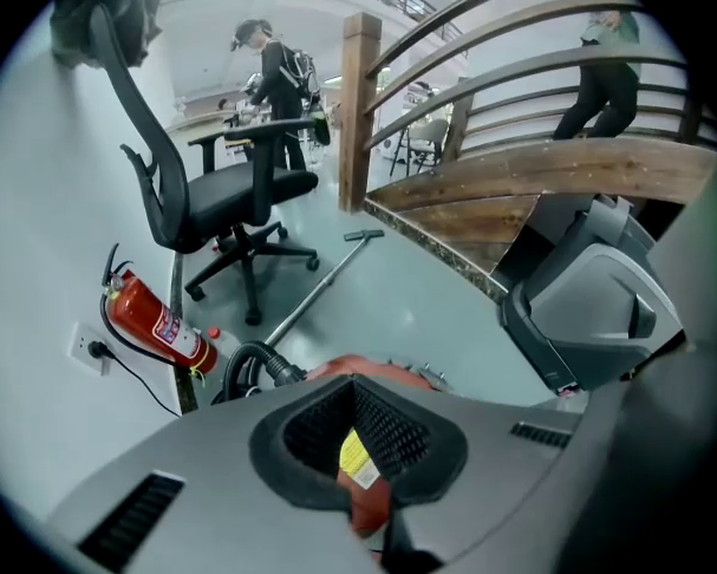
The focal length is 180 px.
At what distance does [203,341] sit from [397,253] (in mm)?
1057

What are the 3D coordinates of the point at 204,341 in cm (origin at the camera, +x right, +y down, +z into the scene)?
(-58.7, 21.2, 53.8)

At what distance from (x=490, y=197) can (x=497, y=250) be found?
25.5 centimetres

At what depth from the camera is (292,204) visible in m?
1.42

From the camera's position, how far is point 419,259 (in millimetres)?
1039

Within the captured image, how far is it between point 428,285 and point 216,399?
1042 mm

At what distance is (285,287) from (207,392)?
0.57 metres

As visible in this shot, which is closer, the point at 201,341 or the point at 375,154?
the point at 201,341

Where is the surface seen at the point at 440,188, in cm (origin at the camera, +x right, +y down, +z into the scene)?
(44.0, -52.8, 85.0)

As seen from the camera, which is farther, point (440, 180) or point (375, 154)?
point (375, 154)

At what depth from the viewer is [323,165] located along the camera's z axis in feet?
7.75

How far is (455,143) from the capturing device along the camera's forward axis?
161.7 centimetres

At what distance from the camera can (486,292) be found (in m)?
0.87

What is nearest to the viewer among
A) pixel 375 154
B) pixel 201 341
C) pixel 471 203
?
pixel 201 341

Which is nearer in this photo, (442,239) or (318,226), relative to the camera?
(442,239)

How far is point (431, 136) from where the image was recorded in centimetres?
153.4

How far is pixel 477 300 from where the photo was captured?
85.2 cm

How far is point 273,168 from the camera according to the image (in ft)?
1.38

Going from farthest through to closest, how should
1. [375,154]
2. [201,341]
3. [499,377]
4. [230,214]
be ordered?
[375,154] → [499,377] → [201,341] → [230,214]

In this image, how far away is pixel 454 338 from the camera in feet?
2.32

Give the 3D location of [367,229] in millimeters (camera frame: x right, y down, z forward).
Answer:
(67, -401, 1218)

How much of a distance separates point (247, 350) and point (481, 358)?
33.40 inches

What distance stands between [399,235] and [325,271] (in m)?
0.59
